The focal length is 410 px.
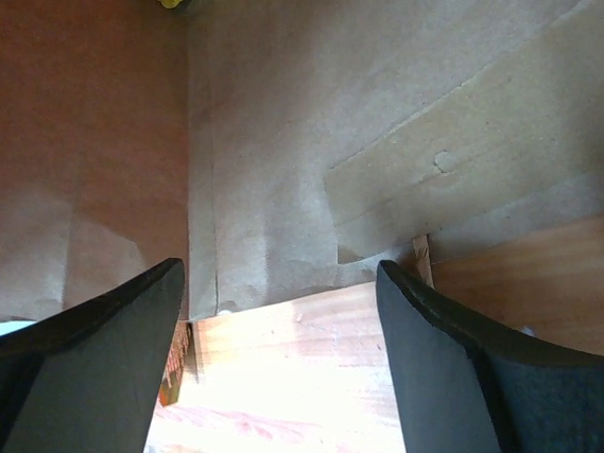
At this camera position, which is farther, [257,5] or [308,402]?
[257,5]

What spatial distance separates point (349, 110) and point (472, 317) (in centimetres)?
10.0

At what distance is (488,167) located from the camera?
12.1 cm

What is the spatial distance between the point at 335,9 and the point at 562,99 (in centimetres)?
10.4

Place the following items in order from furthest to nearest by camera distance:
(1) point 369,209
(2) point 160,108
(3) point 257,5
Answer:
1. (2) point 160,108
2. (3) point 257,5
3. (1) point 369,209

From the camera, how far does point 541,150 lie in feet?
0.359

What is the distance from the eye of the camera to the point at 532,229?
0.113 metres

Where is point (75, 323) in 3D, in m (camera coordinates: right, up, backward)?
(-0.048, -0.020, -0.087)

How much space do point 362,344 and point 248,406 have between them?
0.101 metres

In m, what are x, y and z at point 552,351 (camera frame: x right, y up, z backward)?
(0.042, -0.021, -0.070)

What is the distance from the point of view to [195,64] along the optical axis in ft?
0.880

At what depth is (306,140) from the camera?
0.186 m

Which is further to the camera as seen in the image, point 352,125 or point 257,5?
point 257,5

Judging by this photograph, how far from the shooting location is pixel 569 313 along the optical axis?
4.17 inches

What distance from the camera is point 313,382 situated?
186mm

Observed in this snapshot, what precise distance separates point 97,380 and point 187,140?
0.199 metres

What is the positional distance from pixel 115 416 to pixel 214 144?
17.7cm

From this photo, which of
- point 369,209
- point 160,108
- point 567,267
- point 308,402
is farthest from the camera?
point 160,108

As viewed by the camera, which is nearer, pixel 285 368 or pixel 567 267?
pixel 567 267

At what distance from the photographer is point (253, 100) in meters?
0.218

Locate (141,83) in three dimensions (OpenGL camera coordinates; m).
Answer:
(-0.099, 0.089, -0.251)

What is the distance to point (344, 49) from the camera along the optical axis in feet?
0.551

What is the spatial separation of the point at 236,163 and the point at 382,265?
12.0 centimetres
